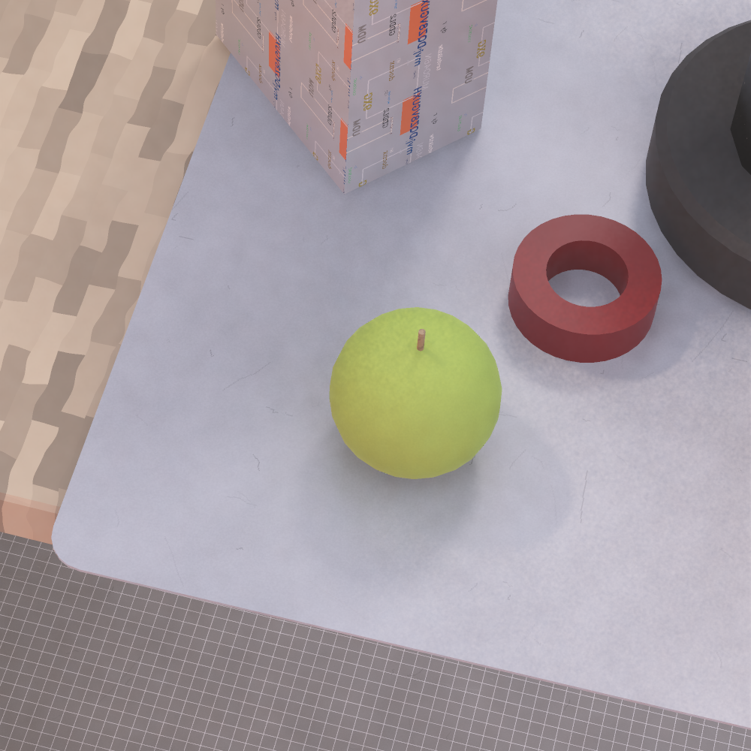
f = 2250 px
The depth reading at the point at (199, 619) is 166.5 centimetres.
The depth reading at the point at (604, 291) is 88.9 centimetres.
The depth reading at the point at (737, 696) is 79.2 centimetres.
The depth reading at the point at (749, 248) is 86.2 centimetres.
